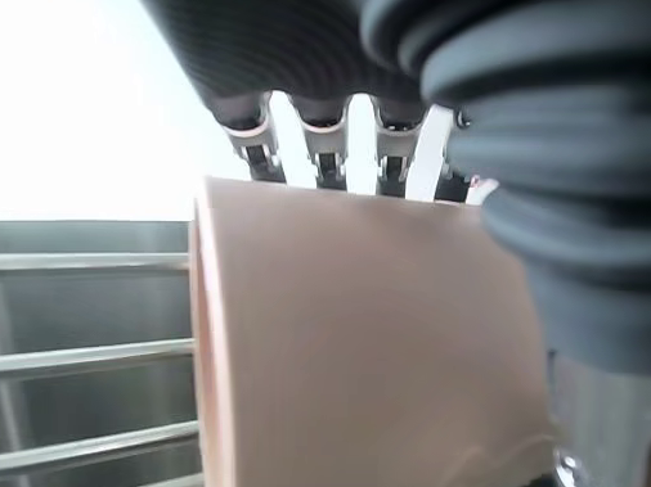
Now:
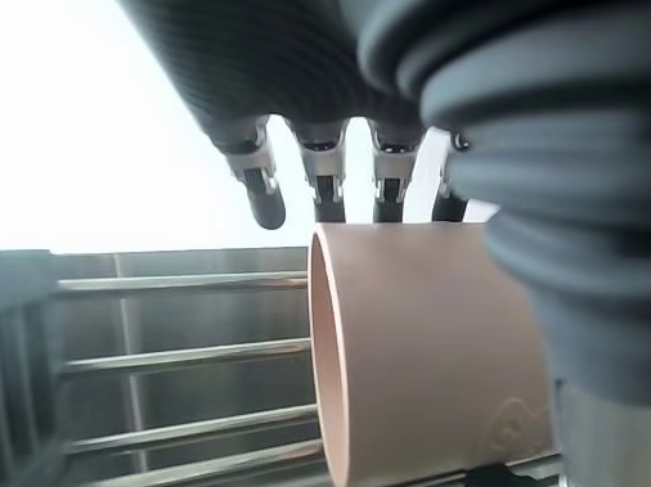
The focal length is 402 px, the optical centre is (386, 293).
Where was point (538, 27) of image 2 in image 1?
on the gripper
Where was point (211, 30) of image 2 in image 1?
on the gripper
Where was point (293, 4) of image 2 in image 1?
on the gripper
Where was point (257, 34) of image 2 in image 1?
on the gripper
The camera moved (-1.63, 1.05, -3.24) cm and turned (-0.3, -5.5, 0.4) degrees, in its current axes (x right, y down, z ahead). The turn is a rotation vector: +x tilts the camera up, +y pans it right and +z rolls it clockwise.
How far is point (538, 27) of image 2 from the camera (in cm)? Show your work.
Same point in image 1: it moves with the camera, so can't triangulate
Depth ~ 5.2 cm
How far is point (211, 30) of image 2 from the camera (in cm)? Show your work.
Same point in image 1: it moves with the camera, so can't triangulate
Depth ~ 7.3 cm
